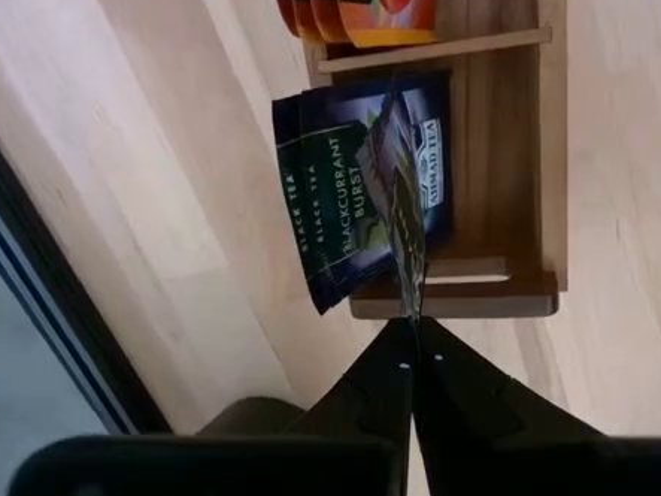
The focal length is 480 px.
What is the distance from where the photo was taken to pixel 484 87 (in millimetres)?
178

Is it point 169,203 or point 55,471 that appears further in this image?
point 169,203

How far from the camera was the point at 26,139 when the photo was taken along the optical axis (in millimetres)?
258

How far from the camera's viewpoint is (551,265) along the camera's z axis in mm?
154

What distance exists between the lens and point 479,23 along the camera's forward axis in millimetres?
173

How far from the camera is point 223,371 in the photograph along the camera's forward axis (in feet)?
0.915

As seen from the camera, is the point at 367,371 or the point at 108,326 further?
the point at 108,326

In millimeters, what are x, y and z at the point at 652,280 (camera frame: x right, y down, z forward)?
(135, 13, 190)

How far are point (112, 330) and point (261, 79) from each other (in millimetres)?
175

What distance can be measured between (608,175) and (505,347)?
0.090m

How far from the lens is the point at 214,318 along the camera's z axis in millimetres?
266

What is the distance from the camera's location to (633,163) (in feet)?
0.580

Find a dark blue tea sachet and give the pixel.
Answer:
(364, 188)

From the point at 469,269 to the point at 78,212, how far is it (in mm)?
207

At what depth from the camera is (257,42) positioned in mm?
205

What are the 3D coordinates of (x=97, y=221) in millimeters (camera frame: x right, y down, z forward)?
(-122, -14, 264)

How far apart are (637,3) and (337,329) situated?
18.4cm

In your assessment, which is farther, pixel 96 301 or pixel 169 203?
pixel 96 301
